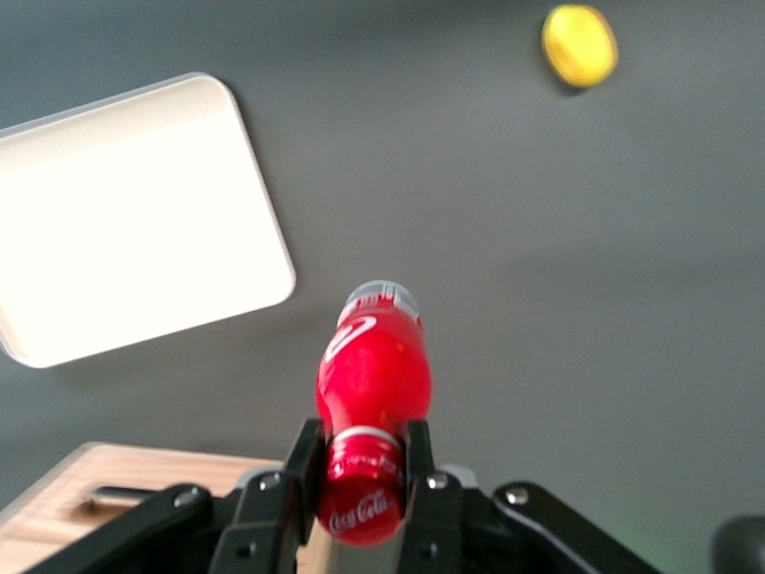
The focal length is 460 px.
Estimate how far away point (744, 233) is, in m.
0.542
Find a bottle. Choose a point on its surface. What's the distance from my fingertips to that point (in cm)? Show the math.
Where the fingertips would meet: at (359, 446), depth ≈ 15.5 cm
Bottle: at (372, 372), depth ≈ 18.0 cm
Ahead = object depth - fingertip depth = 18.0 - 15.5 = 2.5 cm
Right of the fingertips ≈ 0.4 cm
Down from the fingertips ≈ -2.0 cm
Total distance = sqrt(ahead^2 + right^2 + down^2) = sqrt(2.5^2 + 0.4^2 + (-2.0)^2) = 3.2 cm
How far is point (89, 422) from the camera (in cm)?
59.8
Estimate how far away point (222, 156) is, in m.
0.515
